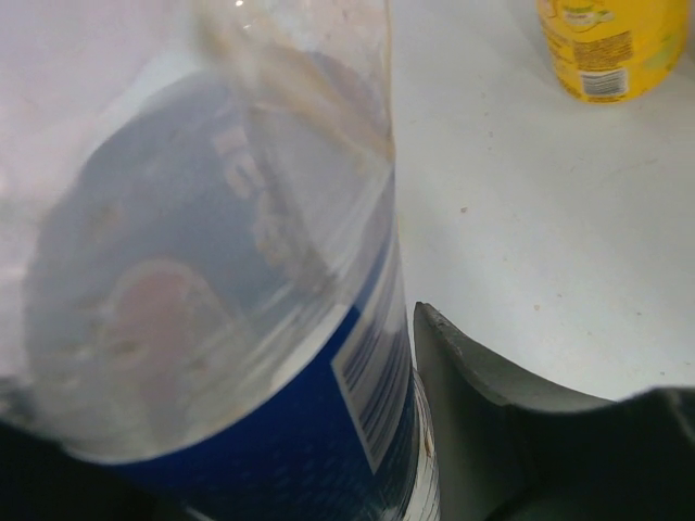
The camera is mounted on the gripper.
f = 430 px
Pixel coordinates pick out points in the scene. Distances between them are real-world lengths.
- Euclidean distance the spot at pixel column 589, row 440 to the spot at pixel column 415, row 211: 0.292 meters
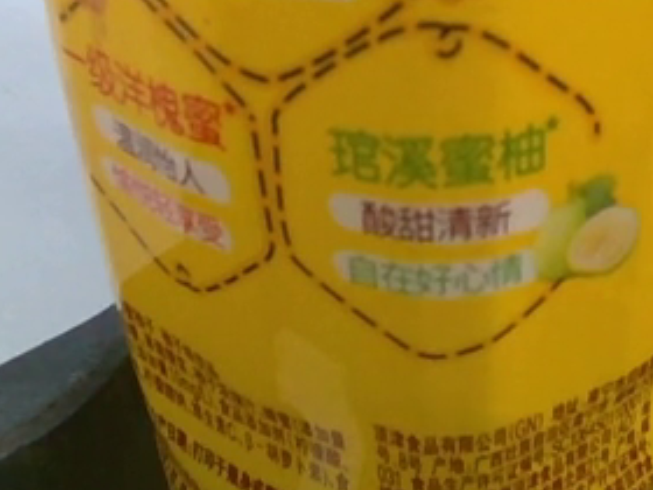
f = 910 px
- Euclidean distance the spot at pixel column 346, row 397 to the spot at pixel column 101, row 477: 0.033 meters
